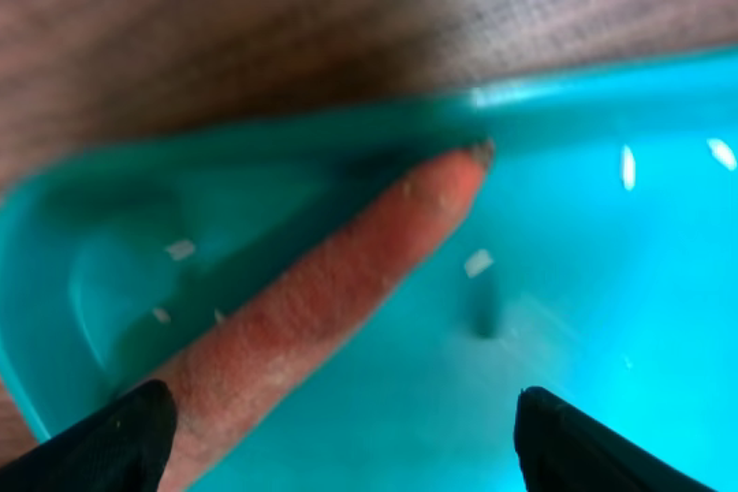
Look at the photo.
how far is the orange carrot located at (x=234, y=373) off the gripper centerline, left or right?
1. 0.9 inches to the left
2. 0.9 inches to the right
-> 1. 0.9 inches to the left
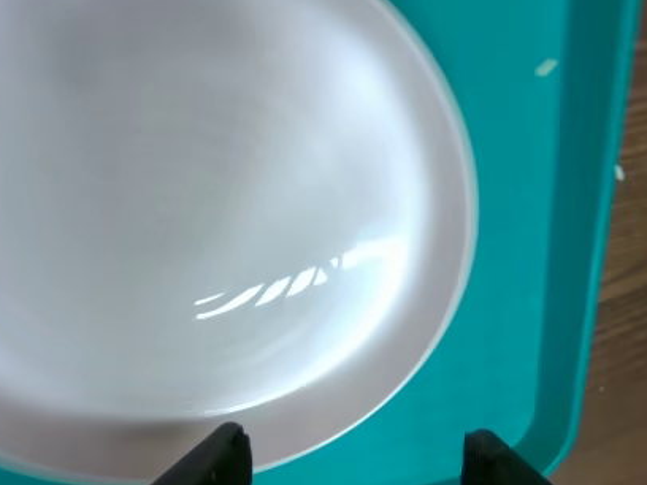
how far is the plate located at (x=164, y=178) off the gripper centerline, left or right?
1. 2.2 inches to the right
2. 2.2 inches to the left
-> 2. 2.2 inches to the left
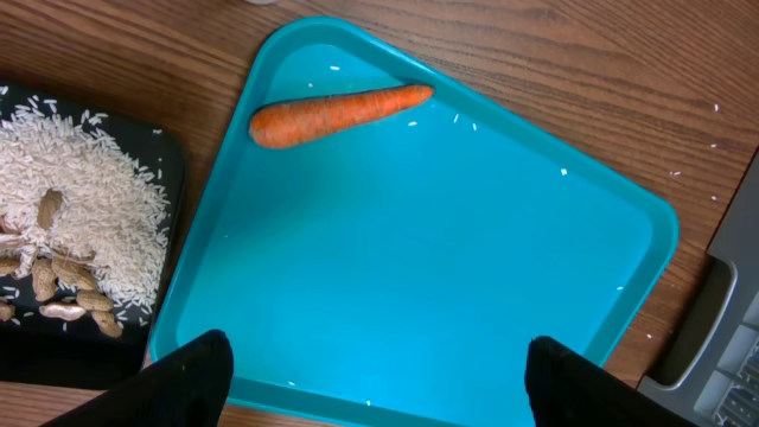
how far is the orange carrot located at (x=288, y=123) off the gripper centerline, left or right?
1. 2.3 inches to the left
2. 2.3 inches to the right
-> 1. 2.3 inches to the left
